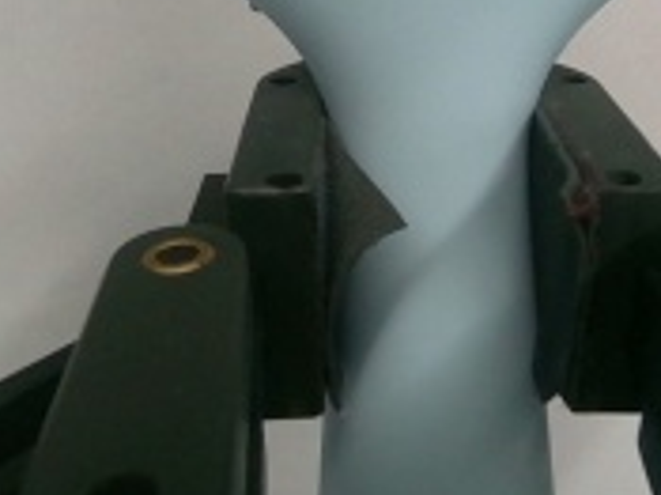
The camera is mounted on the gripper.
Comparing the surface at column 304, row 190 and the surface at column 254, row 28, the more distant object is the surface at column 254, row 28.
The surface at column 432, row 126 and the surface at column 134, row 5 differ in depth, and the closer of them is the surface at column 432, row 126.
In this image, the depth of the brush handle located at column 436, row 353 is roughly 8.5 cm.
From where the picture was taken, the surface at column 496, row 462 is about 8.4 cm away.
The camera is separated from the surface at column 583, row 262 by 7.4 cm.
